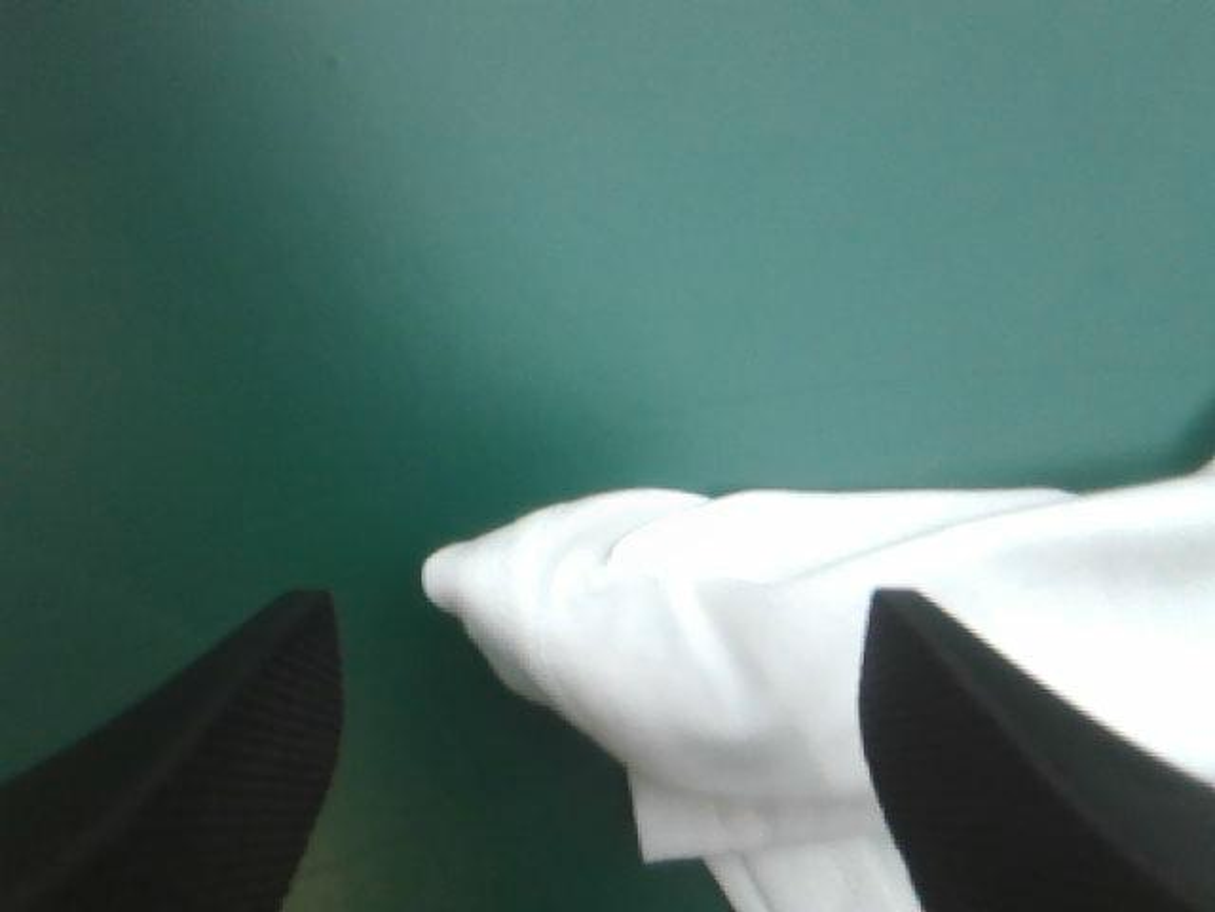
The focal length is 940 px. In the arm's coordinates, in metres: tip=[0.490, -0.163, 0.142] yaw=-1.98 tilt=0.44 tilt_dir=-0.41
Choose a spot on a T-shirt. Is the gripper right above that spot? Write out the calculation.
T-shirt: at (988, 608)
Going straight down, the gripper lands at: (609, 614)
Offset right in the picture ≈ 0.068 m
Offset up in the picture ≈ -0.002 m
Picture right, in the arm's axes = (cos(yaw), sin(yaw)) = (cos(-1.98), sin(-1.98)) = (-0.398, -0.917)
Picture up, in the arm's axes = (-sin(yaw), cos(yaw)) = (0.917, -0.398)
Move = offset right × picture right + offset up × picture up = 0.068 × (-0.398, -0.917) + (-0.002) × (0.917, -0.398) = (-0.029, -0.062) m
New position = tip + move = (0.490, -0.163) + (-0.029, -0.062) = (0.461, -0.225) m
Distance to move = √((-0.029)² + (-0.062)²) = 0.068 m
Lined up (within 0.02 m)? 0.068 ≥ 0.02, so no
